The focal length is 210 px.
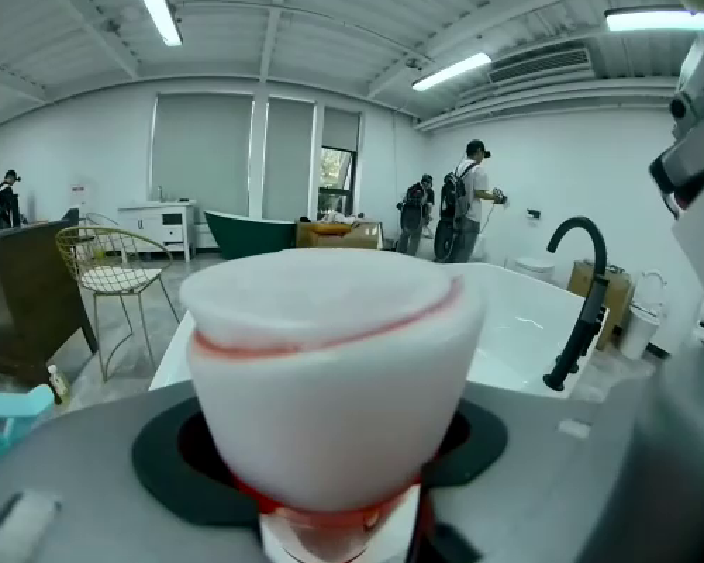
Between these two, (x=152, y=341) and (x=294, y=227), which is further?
(x=294, y=227)

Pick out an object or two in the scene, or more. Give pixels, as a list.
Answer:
- bottle (332, 372)

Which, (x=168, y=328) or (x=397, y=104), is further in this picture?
(x=397, y=104)

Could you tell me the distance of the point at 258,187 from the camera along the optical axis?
9.041ft

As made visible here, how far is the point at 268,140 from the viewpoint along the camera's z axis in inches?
103.06

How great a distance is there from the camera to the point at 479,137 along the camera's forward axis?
2.81 meters

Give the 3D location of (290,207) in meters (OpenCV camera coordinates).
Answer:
(-0.945, -1.169, 3.130)

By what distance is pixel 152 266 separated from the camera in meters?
1.84

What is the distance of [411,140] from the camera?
3.53 metres

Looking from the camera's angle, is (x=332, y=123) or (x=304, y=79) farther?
(x=332, y=123)

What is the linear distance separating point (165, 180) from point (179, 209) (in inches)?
30.26

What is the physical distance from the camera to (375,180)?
3.51 meters

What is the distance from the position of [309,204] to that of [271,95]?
1815mm

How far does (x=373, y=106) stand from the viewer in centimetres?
303.7

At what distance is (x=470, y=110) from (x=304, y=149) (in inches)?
101.15

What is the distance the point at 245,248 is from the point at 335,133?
7.812 ft

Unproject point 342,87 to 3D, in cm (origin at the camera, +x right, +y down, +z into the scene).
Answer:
(-4.2, -287.2, 248.8)

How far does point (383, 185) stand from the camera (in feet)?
11.80
